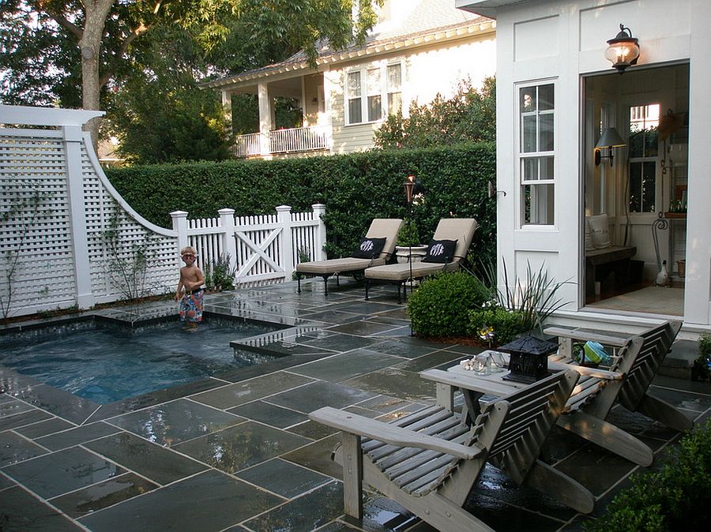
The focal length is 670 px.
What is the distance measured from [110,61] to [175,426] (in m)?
15.4

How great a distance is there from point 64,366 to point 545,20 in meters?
6.19

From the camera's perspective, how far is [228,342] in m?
7.86

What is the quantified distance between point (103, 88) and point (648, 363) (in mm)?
18488

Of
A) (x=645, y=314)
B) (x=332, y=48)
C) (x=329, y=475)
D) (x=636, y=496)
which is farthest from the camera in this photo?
(x=332, y=48)

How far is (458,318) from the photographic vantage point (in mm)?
6836

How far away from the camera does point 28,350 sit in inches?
310

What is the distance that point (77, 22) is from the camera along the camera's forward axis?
17.0 metres

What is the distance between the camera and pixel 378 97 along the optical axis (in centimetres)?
1742

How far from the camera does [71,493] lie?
3.58 meters

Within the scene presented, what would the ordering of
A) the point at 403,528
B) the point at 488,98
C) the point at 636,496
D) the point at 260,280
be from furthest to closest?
the point at 488,98
the point at 260,280
the point at 403,528
the point at 636,496

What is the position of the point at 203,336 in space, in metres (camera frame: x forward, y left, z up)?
(8.25, 1.88, -0.87)

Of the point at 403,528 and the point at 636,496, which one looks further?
the point at 403,528

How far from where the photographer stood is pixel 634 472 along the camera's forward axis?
3.65 meters

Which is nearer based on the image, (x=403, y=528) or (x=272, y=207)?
(x=403, y=528)

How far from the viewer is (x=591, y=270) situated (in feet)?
27.0

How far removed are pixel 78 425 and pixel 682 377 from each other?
4.64 metres

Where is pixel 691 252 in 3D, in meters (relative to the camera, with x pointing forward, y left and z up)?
(6.02, -3.04, 0.12)

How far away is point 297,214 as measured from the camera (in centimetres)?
1227

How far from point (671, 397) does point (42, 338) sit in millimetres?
7308

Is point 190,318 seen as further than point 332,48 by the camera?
No

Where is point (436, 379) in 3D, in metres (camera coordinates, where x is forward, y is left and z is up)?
(3.81, -0.46, -0.65)

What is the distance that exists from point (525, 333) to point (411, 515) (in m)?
3.47
